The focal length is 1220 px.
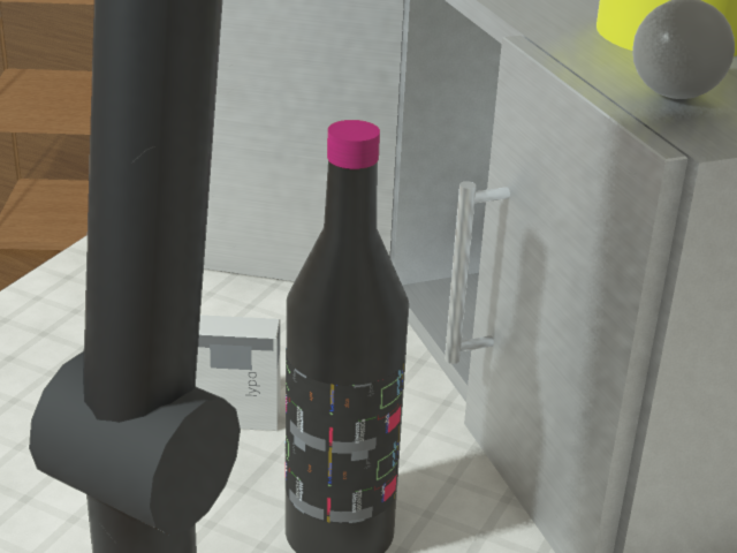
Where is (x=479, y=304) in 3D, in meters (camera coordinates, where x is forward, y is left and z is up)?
(0.887, -0.081, -0.021)

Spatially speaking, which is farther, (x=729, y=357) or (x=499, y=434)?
(x=499, y=434)

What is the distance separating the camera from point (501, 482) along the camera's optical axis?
35.24 inches

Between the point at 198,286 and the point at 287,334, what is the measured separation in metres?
0.19

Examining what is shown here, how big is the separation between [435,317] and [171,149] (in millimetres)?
559

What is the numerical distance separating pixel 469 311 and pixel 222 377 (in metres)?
0.25

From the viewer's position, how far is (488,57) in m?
1.01

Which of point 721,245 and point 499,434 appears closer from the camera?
point 721,245

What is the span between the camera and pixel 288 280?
44.30 inches

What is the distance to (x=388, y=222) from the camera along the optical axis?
1073mm

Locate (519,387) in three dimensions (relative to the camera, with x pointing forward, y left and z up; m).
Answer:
(0.843, -0.105, -0.077)

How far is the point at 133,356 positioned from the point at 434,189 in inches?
21.30

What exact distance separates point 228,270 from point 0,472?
0.32 meters

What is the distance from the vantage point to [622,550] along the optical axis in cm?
77.0

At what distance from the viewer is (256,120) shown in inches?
41.33

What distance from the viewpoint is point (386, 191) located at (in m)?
1.06

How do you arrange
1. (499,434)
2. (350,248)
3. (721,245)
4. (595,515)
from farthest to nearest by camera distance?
(499,434)
(595,515)
(350,248)
(721,245)

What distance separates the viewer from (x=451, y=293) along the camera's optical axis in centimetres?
84.0

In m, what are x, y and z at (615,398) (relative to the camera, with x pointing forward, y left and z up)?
(0.720, -0.146, -0.072)

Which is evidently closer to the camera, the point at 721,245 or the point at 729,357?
the point at 721,245

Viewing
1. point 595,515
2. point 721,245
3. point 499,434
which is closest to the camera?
point 721,245

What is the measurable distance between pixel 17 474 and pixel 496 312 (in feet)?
1.20

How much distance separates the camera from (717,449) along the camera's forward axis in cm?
75.3
